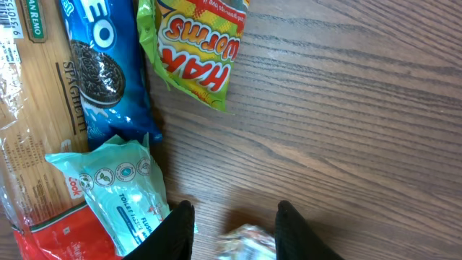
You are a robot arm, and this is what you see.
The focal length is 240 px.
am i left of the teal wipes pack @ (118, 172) no
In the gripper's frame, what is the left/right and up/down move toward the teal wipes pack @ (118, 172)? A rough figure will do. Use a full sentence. To line the gripper up with the teal wipes pack @ (118, 172) in its own frame, it should move 8 cm to the left and 3 cm down.
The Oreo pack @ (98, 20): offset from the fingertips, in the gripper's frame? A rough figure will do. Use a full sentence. Measured from the fingertips in the gripper's own frame, the Oreo pack @ (98, 20) lies 9 cm to the left, 7 cm up and 9 cm forward.
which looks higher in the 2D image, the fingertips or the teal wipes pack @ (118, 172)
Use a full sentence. The teal wipes pack @ (118, 172) is higher in the 2D image.
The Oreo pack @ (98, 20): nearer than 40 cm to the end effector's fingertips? yes
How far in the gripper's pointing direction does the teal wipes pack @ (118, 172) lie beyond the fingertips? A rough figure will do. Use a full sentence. In the pointing direction, the distance still to close between the jaws and the teal wipes pack @ (118, 172) is 7 cm.
